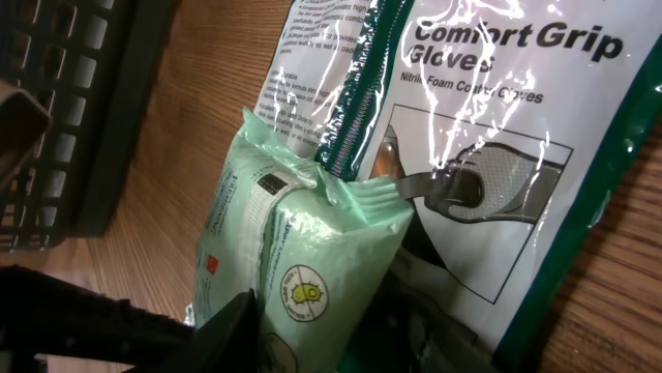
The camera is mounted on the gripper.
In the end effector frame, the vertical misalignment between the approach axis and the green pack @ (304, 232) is 28 millimetres up.
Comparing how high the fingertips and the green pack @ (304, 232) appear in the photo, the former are lower.
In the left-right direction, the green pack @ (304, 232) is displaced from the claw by 5 millimetres left.
